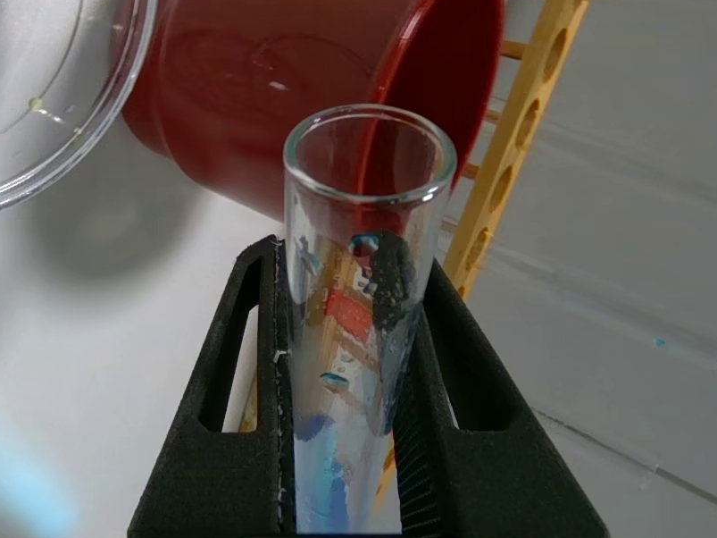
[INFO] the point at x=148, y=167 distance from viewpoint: 19 cm
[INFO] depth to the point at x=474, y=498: 8 cm
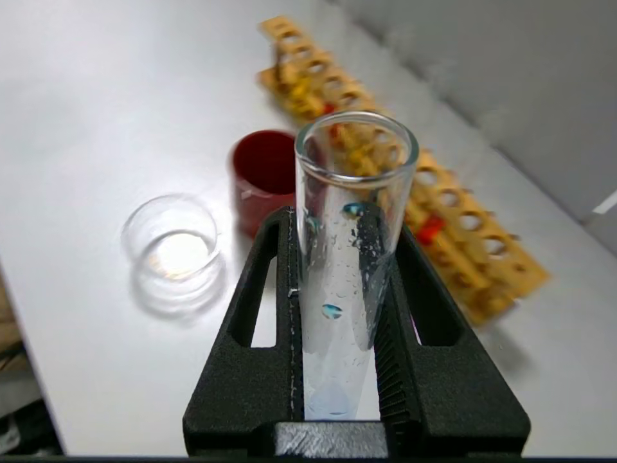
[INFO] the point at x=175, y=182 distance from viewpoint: 45 cm
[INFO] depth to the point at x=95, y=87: 51 cm
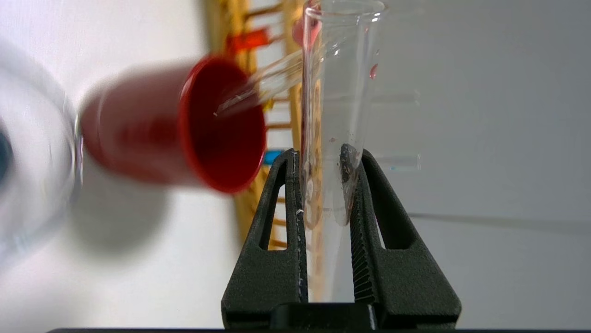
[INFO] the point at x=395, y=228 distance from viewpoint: 10 cm
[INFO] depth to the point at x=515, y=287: 44 cm
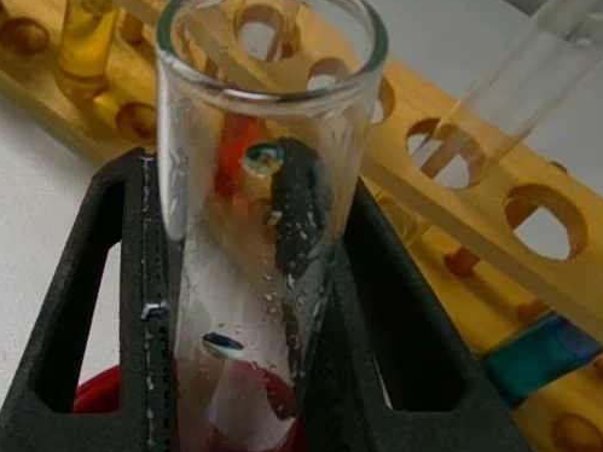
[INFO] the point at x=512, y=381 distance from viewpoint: 26 cm
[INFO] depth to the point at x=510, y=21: 40 cm
